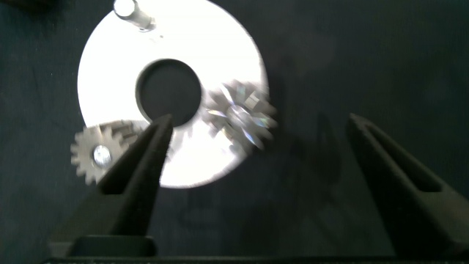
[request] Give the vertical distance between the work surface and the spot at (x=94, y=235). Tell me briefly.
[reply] It's 12.1 centimetres up.
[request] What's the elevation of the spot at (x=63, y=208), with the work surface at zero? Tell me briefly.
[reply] Its height is 0.0 centimetres.
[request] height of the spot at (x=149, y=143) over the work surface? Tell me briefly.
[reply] It's 8.0 centimetres up.
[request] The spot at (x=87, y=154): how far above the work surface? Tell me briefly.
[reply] Its height is 3.6 centimetres.
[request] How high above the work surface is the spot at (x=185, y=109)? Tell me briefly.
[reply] Its height is 0.0 centimetres.
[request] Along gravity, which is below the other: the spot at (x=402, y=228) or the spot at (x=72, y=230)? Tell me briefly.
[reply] It's the spot at (x=402, y=228).
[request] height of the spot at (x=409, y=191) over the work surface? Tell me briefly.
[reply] It's 10.1 centimetres up.
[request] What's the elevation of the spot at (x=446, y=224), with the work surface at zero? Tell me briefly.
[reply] It's 11.3 centimetres up.
